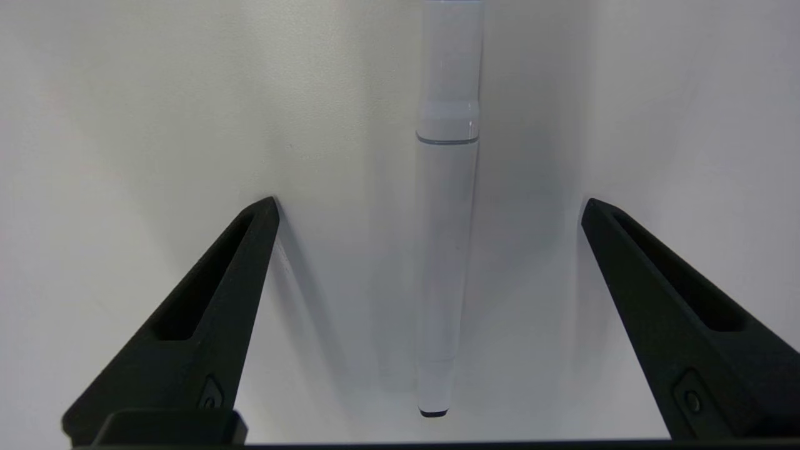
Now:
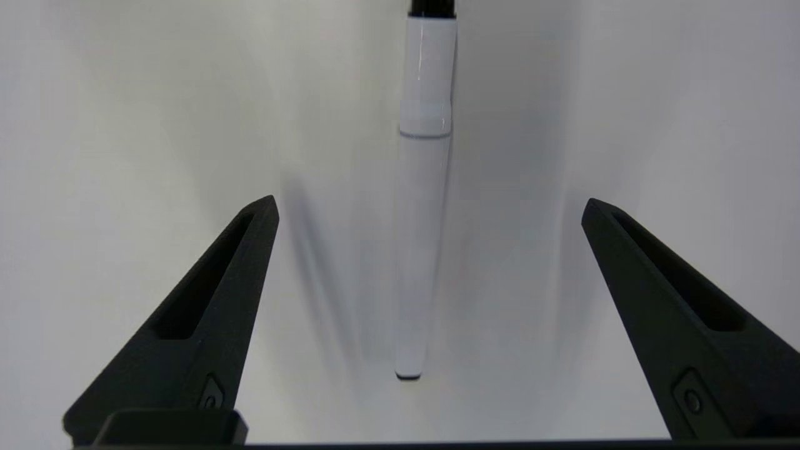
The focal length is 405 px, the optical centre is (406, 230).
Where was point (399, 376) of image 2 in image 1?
[422, 412]
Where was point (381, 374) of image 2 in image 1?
[398, 413]
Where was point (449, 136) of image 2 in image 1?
[476, 141]
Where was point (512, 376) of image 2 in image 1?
[545, 407]
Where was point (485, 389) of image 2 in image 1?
[515, 422]
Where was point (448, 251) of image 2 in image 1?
[475, 275]
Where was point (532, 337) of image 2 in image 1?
[570, 364]
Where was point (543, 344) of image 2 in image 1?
[581, 370]
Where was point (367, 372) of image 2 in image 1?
[382, 412]
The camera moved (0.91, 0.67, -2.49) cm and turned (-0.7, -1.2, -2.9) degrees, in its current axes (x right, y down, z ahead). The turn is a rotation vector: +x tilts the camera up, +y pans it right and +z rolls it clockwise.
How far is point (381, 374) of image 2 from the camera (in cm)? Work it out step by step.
Match in image 1: (398, 413)
Lens distortion: small
Corrected for the turn = (398, 413) rotated by (0.7, 1.2, 2.9) degrees = (397, 407)
Parallax in y = 407 - 374 = 33 px
Pixels from centre = 407 - 230 = 177 px
Depth = (focal length * move down - pixels from centre * move ahead) / parallax = (405 * 0.67 - 177 * (-2.49)) / 33 = (271.35 - (-440.73)) / 33 = 712.08 / 33 = 21.6 cm
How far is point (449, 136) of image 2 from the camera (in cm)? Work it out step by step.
Match in image 1: (476, 141)
Lens distortion: small
Corrected for the turn = (476, 141) rotated by (0.7, 1.2, 2.9) degrees = (490, 139)
Parallax in x = 490 - 449 = 41 px
Pixels from centre = 490 - 406 = 84 px
Depth = (focal length * move right - pixels from centre * move ahead) / parallax = (405 * 0.91 - 84 * (-2.49)) / 41 = (368.55 - (-209.16)) / 41 = 577.71 / 41 = 14.1 cm
